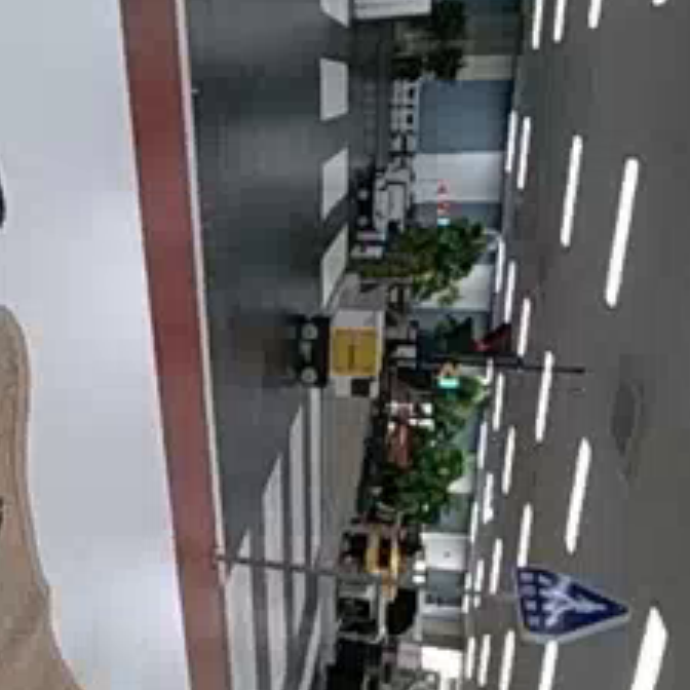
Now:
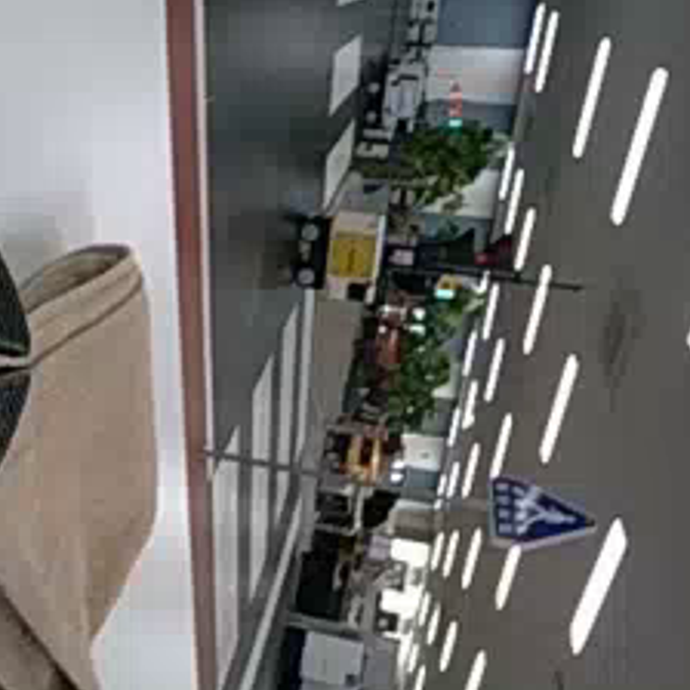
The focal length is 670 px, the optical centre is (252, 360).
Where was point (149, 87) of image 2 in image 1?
[114, 160]
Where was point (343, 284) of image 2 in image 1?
[346, 381]
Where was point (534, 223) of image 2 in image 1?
[531, 311]
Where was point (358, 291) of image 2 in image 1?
[362, 386]
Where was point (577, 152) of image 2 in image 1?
[565, 241]
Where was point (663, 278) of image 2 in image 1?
[664, 355]
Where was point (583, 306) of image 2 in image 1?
[589, 389]
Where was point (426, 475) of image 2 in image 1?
[450, 576]
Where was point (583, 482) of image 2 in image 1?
[612, 568]
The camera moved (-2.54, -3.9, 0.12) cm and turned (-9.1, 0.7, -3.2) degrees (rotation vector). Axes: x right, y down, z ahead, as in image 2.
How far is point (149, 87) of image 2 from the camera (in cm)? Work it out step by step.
Match in image 1: (114, 160)
Lens distortion: small
Corrected for the turn = (114, 160) rotated by (9.1, -0.7, 3.2) degrees = (111, 28)
Disparity in y = 28 - 87 = -59 px
Pixels from centre = 28 - 360 = -332 px
Depth = (focal length * move down - pixels from centre * move ahead) / disparity = (670 * (-3.9) - (-332) * 0.12) / (-59) = (-2613 - (-39.84)) / (-59) = -2573.16 / (-59) = 43.6 cm
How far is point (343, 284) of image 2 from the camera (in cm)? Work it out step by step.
Match in image 1: (346, 381)
Lens distortion: small
Corrected for the turn = (346, 381) rotated by (9.1, -0.7, 3.2) degrees = (340, 279)
Disparity in y = 279 - 284 = -5 px, too small to triangulate
Depth by eye ≈ 552.9 cm
